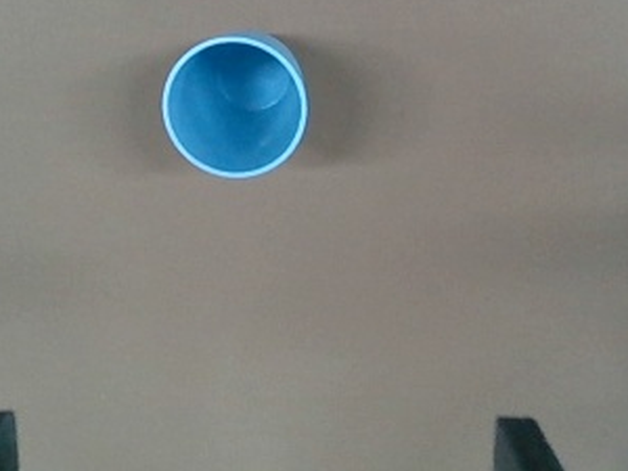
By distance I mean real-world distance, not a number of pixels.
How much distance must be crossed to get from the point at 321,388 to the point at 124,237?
0.18 m

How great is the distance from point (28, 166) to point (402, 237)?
265 mm

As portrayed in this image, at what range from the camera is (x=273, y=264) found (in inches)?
22.88

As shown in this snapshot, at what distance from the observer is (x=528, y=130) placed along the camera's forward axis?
1.770ft

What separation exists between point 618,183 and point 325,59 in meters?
0.22

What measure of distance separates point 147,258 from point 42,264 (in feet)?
0.25

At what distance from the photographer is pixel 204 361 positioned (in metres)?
0.61

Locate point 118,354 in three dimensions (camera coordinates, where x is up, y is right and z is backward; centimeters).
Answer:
(-8.7, -14.4, -61.1)

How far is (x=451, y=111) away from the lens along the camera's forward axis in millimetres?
536

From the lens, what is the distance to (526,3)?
508 millimetres

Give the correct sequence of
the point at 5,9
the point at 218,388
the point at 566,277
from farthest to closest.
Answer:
1. the point at 218,388
2. the point at 566,277
3. the point at 5,9

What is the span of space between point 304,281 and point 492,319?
0.453 feet

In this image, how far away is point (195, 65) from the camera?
50.5cm

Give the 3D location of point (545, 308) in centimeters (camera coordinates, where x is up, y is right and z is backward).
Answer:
(-5.1, 16.5, -58.7)

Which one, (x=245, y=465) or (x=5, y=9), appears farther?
(x=245, y=465)

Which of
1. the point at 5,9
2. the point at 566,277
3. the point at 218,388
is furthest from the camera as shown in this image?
the point at 218,388

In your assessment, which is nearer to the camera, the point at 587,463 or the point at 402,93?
the point at 402,93

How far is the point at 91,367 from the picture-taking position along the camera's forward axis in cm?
61.6

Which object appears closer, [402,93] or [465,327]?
[402,93]

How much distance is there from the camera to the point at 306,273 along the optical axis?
58.3 cm

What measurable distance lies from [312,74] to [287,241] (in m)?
0.12

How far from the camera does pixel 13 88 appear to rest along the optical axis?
1.770 ft

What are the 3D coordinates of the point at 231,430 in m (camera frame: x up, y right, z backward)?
(-0.145, -0.062, -0.633)
